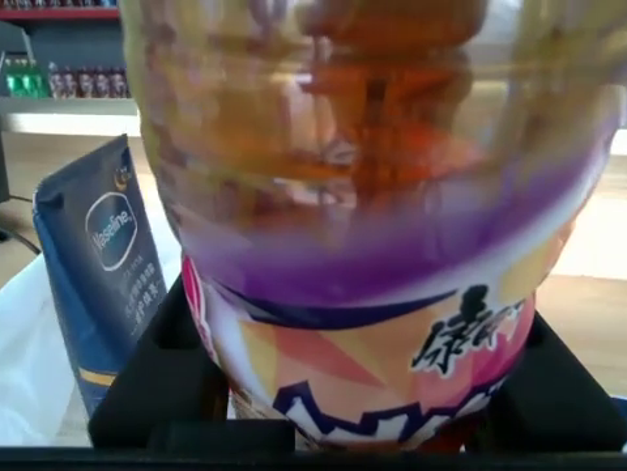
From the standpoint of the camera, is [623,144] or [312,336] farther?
[623,144]

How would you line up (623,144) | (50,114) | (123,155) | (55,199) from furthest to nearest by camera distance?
1. (50,114)
2. (623,144)
3. (123,155)
4. (55,199)

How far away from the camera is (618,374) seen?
0.34 metres

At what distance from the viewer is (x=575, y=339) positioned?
37.8 centimetres

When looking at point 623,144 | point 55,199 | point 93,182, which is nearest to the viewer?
point 55,199

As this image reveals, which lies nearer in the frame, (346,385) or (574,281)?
(346,385)

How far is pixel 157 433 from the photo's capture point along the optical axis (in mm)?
64

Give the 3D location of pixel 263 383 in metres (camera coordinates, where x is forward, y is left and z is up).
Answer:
(0.070, 0.008, -0.024)

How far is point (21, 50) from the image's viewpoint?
1.65 meters

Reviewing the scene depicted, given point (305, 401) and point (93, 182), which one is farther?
point (93, 182)

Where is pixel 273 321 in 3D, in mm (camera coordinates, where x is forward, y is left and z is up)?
(62, 6, -12)

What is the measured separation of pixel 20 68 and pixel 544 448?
2.00 m

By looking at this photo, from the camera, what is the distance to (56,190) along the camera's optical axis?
147mm

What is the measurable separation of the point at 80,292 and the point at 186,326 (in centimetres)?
9.3

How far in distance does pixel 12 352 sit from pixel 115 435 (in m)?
0.21

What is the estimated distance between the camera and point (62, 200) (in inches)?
5.85

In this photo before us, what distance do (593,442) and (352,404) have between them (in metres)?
0.04

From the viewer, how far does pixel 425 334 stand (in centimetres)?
6.1

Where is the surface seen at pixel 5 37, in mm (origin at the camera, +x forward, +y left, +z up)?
(1616, 1188, 766)

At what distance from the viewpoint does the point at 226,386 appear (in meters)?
0.08

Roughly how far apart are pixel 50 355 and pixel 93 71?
168.6cm

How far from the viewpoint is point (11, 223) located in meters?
0.56

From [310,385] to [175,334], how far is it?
33mm
